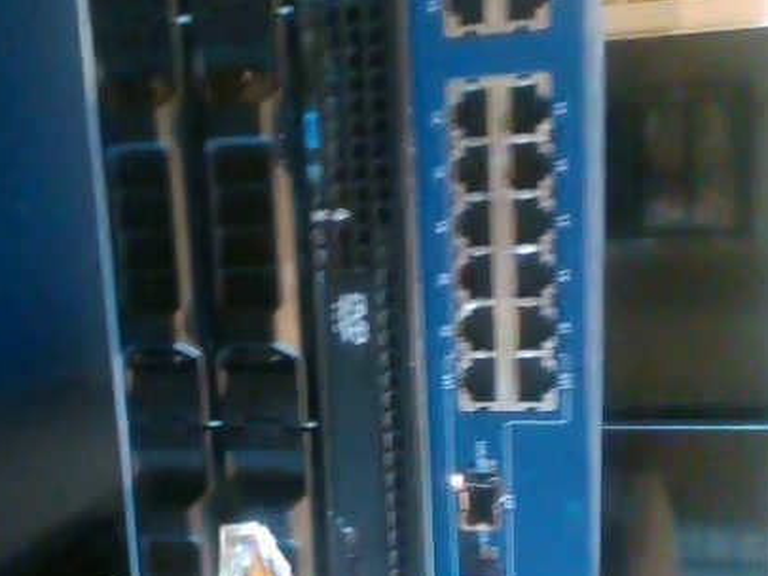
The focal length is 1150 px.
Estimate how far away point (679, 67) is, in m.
2.598
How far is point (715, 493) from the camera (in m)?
2.752
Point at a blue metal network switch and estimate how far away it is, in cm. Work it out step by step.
Position in the image: (505, 40)
Edge pixels: (427, 383), (600, 383)
Size in the image = 600 - 427 = 173 px
Physical size: about 4.5 cm
Distance from the camera = focal length * physical size / size in the image = 1150 * 4.5 / 173 = 29.9 cm
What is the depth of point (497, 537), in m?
0.321
